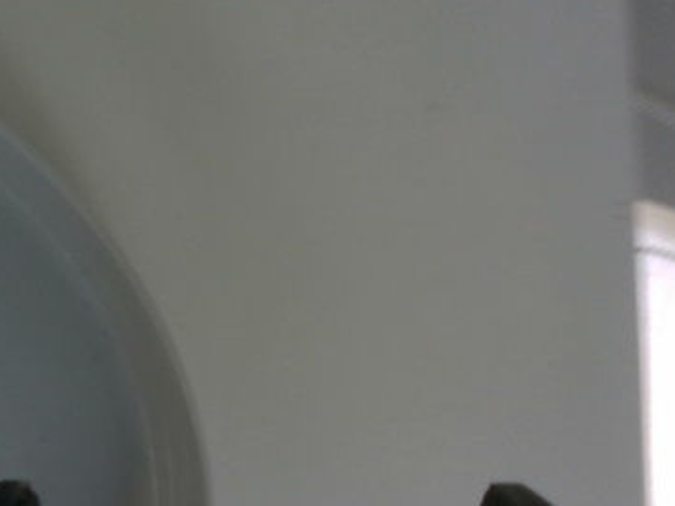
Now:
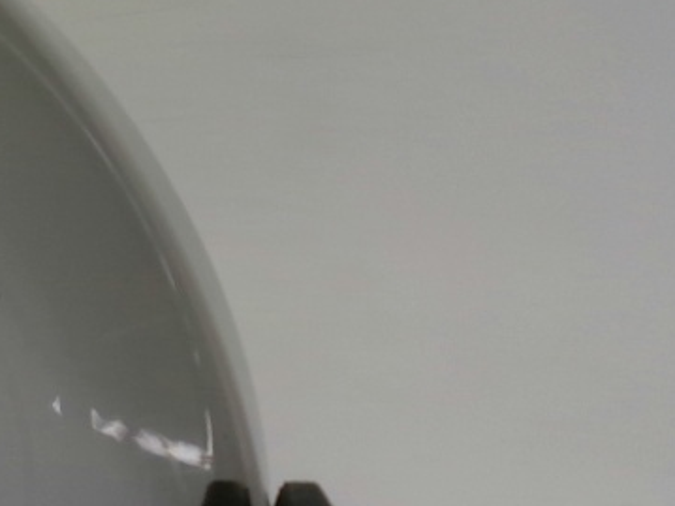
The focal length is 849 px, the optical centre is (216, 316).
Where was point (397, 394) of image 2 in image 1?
out of view
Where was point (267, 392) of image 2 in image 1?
out of view
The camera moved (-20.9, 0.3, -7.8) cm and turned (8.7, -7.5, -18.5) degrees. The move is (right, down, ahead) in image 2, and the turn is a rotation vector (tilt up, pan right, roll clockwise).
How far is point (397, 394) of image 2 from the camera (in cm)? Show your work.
In image 1: out of view, so can't triangulate
Estimated depth ≈ 26.7 cm
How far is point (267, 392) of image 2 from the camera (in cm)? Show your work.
In image 1: out of view, so can't triangulate
Estimated depth ≈ 27.5 cm
